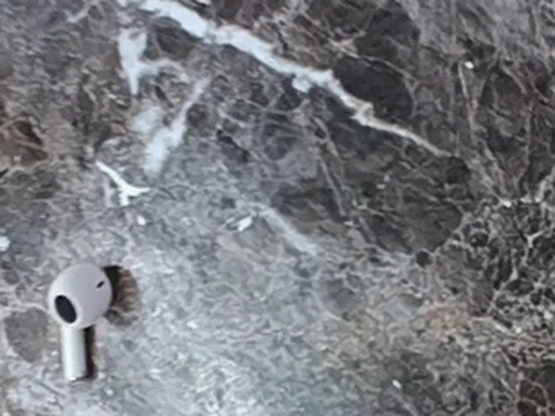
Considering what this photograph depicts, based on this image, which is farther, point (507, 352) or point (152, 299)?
point (152, 299)

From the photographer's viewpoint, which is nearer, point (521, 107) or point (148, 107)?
point (521, 107)

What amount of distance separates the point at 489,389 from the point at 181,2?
0.409 feet

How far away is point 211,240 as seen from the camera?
14.8cm

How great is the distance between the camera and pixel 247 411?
138mm

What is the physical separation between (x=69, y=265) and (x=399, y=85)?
0.097 meters

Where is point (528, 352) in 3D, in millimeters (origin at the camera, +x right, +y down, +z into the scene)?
(53, 30, 120)

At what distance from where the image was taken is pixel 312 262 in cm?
13.8

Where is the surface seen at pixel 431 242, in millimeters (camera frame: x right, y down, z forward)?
(33, 7, 130)

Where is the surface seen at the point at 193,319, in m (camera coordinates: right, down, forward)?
(-0.020, 0.027, 0.146)

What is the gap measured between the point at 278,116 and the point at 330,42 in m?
0.022

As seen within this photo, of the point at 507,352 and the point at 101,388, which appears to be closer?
the point at 507,352

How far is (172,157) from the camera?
0.155 metres

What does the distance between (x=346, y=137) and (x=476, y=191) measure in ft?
0.105

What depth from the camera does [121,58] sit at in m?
0.165

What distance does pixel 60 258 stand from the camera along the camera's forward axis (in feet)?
0.532

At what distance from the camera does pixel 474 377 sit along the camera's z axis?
12.3 centimetres

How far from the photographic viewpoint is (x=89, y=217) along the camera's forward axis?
0.161 m

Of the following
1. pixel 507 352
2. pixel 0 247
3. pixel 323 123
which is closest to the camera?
pixel 507 352

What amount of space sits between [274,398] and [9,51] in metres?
0.134

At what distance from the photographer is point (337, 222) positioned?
13.8 cm

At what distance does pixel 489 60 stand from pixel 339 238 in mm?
53

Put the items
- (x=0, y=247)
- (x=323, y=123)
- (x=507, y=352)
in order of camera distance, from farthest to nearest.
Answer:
(x=0, y=247) > (x=323, y=123) > (x=507, y=352)
